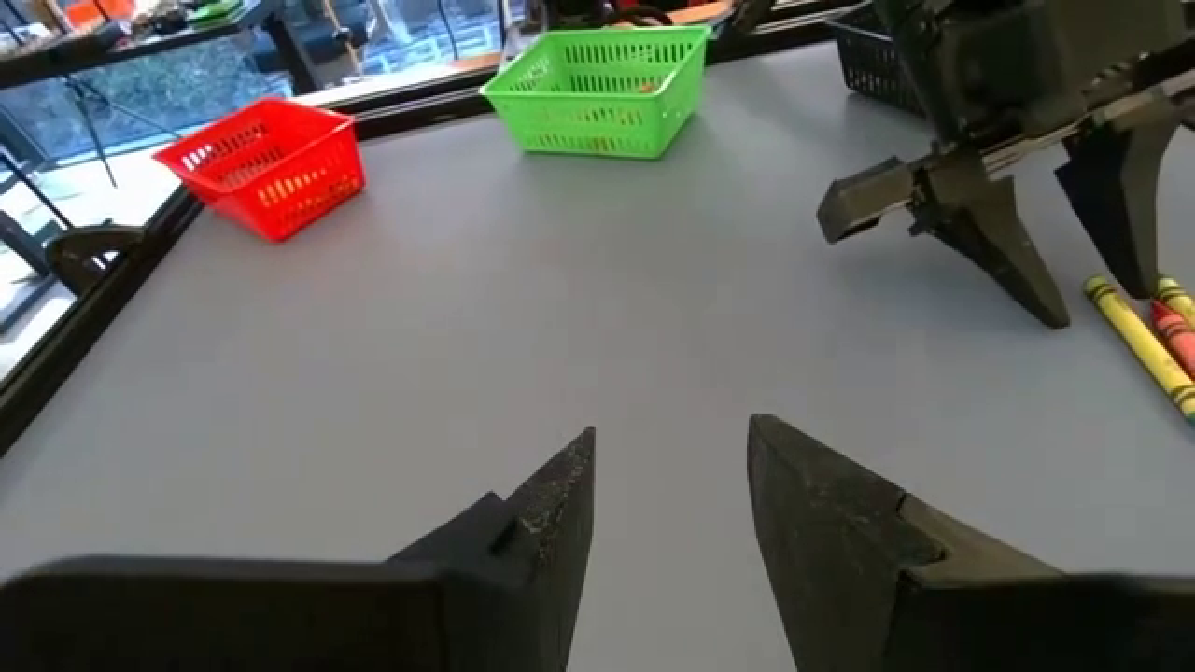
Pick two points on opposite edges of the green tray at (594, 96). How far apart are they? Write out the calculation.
Physical size ~ 16.8 cm
Edges: (482, 92), (701, 92)
Size in the image = 701 - 482 = 219 px
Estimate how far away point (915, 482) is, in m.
0.234
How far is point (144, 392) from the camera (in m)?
0.366
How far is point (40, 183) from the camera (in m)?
3.038
